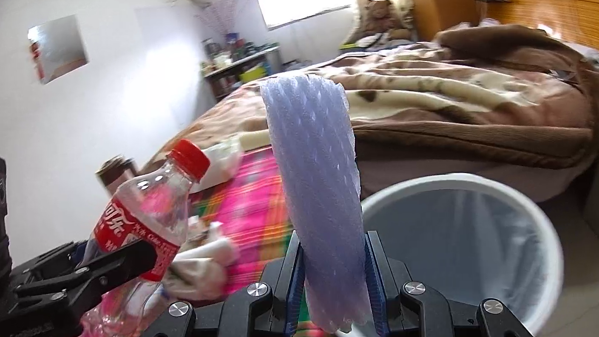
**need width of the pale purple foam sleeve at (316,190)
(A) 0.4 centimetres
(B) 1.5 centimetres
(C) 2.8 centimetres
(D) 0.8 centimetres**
(C)

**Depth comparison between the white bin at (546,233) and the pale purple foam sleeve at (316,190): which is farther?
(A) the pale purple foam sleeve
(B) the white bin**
(B)

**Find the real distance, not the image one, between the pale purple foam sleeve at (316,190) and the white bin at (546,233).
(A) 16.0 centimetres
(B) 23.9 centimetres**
(B)

